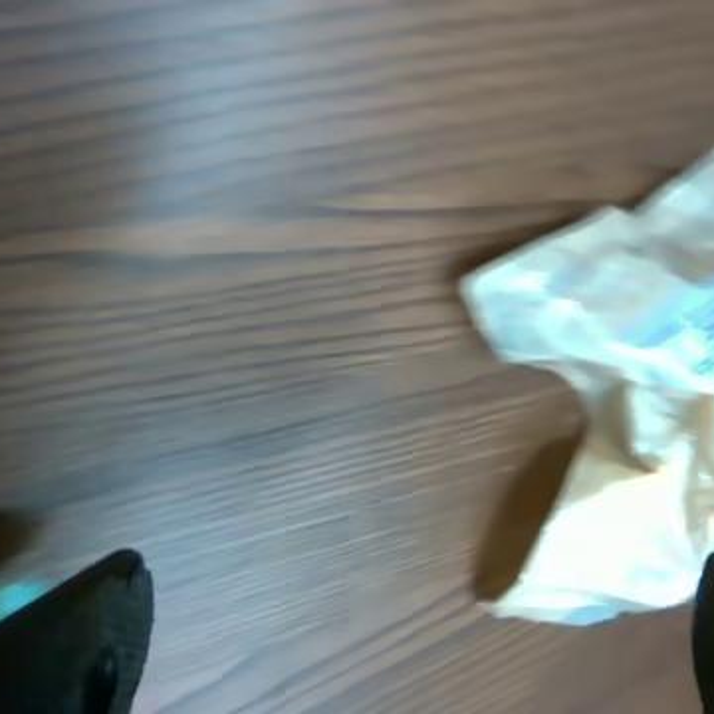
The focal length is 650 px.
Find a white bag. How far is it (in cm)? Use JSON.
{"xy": [625, 306], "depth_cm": 22.2}
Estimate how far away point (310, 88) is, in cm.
19.2
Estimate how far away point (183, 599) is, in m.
0.226
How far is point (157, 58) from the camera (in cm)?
17.4
